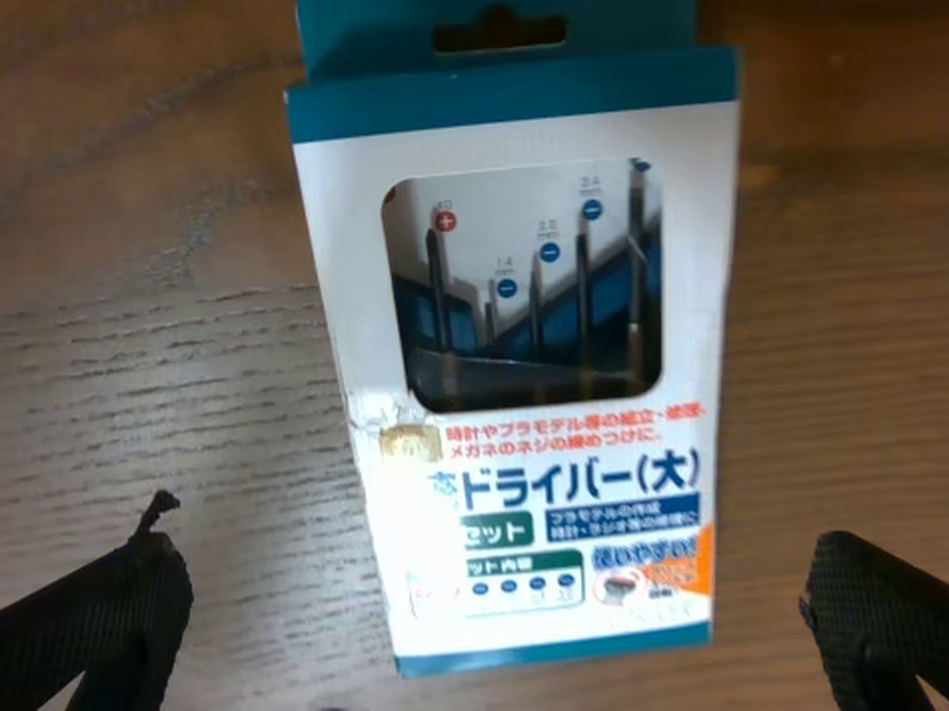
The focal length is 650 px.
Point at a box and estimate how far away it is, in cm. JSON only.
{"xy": [512, 120], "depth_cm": 10.8}
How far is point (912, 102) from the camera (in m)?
0.132
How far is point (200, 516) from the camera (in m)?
0.158
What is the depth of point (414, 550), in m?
0.139
